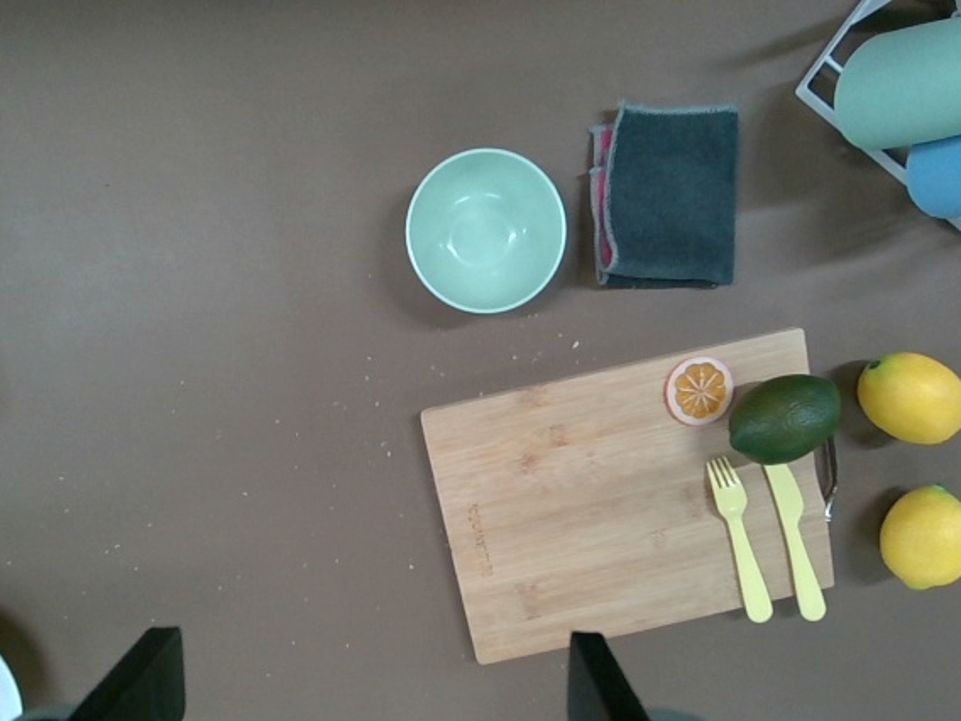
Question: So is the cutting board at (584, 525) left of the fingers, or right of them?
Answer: right

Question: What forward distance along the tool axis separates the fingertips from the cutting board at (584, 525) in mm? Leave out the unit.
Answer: 396

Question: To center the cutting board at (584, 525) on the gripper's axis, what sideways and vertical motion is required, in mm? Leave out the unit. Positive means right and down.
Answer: 153, 88

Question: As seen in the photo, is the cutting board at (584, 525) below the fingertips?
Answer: no

